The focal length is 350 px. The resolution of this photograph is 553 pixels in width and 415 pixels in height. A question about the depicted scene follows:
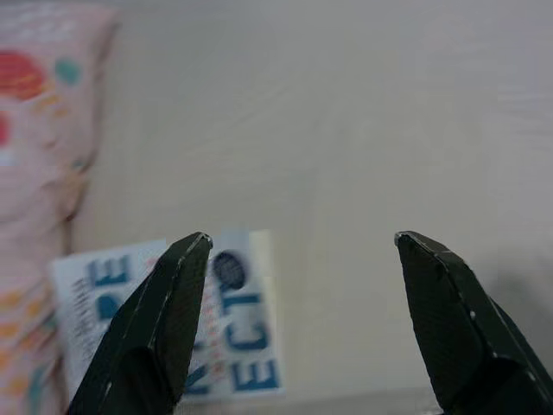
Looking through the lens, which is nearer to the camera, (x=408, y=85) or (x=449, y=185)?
(x=449, y=185)

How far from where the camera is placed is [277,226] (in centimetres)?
36.5

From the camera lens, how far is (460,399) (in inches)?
2.89

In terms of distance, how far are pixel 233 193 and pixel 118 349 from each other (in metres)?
0.329

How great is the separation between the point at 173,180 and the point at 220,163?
5.9cm

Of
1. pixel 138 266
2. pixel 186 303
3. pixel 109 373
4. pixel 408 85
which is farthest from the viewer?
pixel 408 85

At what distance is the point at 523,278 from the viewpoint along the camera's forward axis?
0.316m

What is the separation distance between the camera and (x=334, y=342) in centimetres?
31.1

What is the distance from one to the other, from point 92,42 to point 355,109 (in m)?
0.385

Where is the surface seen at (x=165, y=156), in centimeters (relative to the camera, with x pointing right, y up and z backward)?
(-14.1, 6.2, -43.2)

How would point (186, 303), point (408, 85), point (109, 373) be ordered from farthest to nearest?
1. point (408, 85)
2. point (186, 303)
3. point (109, 373)

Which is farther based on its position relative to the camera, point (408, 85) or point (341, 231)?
point (408, 85)

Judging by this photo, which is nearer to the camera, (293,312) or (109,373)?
(109,373)

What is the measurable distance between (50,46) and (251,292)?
404 mm

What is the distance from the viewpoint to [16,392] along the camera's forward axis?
10.92 inches

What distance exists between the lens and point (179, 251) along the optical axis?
0.304ft

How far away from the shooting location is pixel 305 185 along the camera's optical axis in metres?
0.381

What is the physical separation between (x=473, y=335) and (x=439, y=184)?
12.63 inches

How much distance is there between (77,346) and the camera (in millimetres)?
326

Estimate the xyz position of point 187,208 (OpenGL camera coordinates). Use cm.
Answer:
(-10.4, -0.1, -39.3)

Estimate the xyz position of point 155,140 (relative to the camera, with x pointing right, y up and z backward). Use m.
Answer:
(-0.159, 0.085, -0.446)

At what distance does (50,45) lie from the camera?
0.439 metres

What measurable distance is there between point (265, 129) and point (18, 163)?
0.257m
